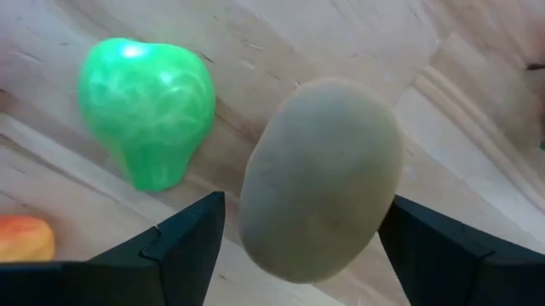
Query: Does the tan oval fruit @ x=324, y=168 have a width larger than 6.7 cm? (Y/N)
Result: N.
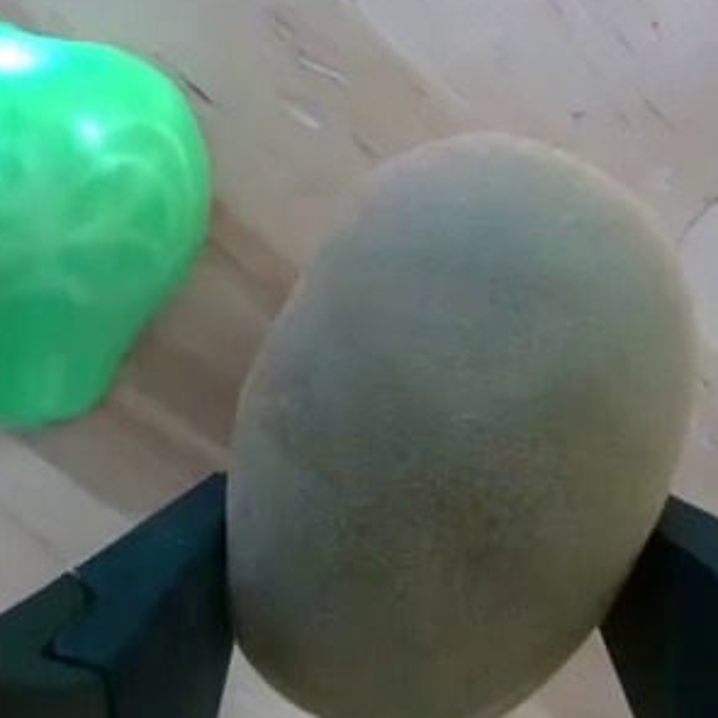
Query: Does the green fruit @ x=470, y=388 have a width larger than 11 cm? (Y/N)
Result: N.
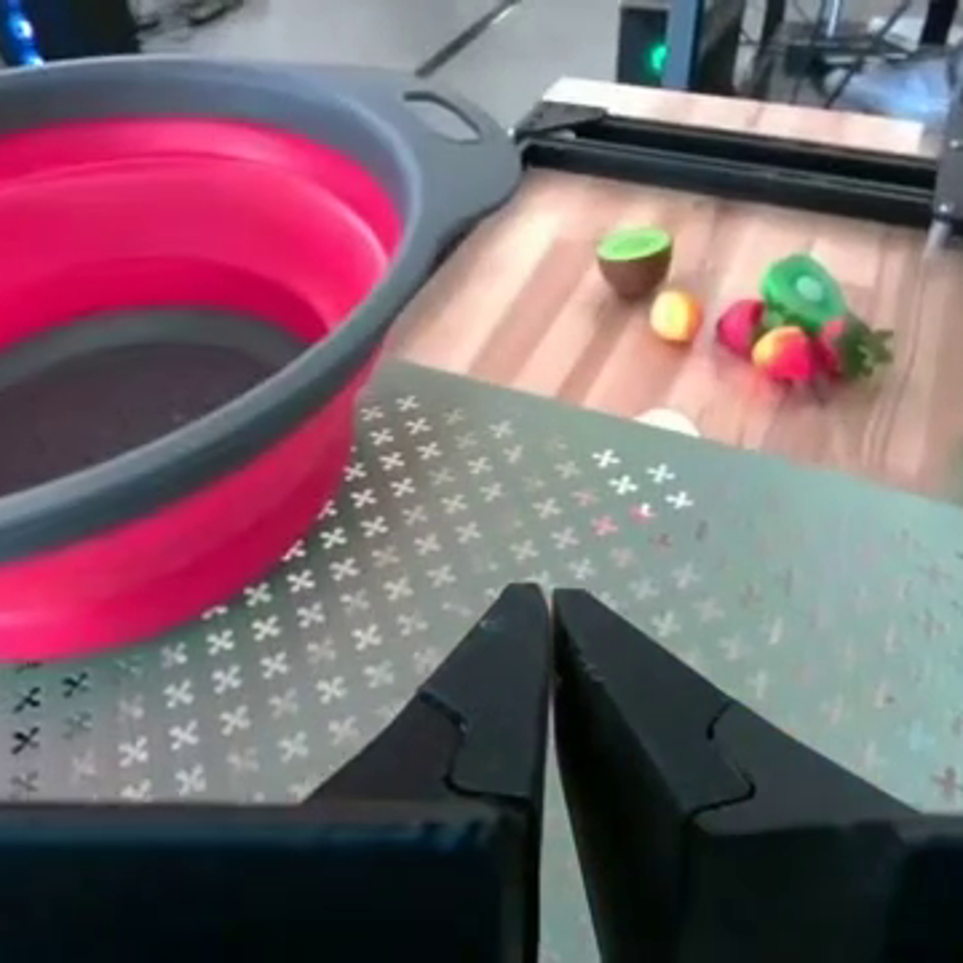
Query: Does the kiwi @ x=632, y=255 have a width larger than 7.7 cm? (Y/N)
Result: N.
